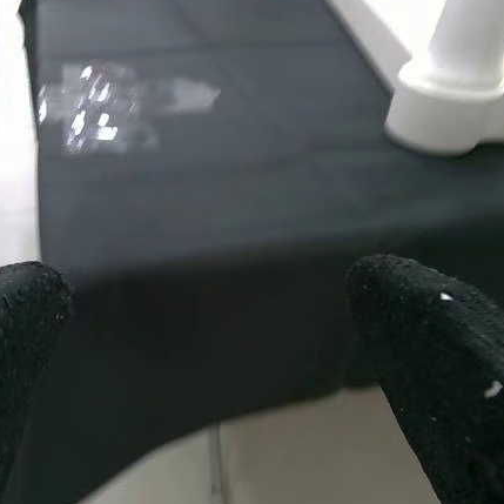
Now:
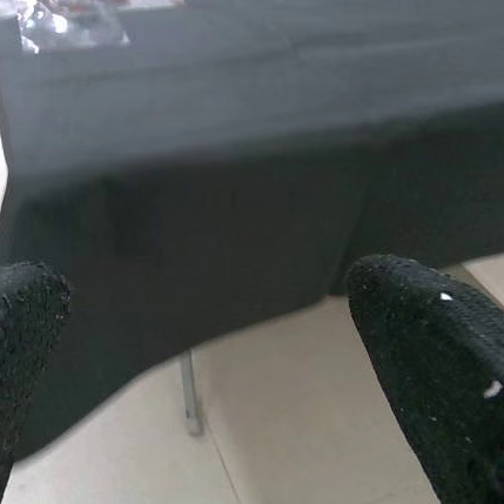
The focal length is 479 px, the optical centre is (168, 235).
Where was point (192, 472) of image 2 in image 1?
out of view
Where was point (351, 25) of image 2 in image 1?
[366, 131]
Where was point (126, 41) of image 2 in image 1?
[158, 145]
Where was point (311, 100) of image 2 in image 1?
[320, 206]
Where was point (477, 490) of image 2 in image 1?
on the gripper
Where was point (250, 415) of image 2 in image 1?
[279, 497]
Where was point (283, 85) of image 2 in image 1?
[295, 191]
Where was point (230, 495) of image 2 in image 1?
out of view
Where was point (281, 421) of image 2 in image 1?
out of view
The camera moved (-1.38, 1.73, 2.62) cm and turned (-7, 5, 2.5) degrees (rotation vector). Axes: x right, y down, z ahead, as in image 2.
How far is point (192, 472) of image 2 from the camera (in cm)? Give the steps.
Same point in image 1: out of view, so can't triangulate
Estimated depth ≈ 76.1 cm
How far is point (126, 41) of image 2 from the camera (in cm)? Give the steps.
Same point in image 1: (158, 145)
Lens distortion: small
Without the rotation = (158, 145) rotated by (7, -5, -2.5) degrees = (110, 83)
Parallax in y = 83 − 41 = 42 px
Pixels from centre = 83 − 235 = -152 px
Depth = (focal length × move down − pixels from centre × move ahead) ÷ parallax = (479 × 1.73 − (-152) × 2.62) ÷ 42 = (828.67 − (-398.24)) ÷ 42 = 1226.91 ÷ 42 = 29.2 cm
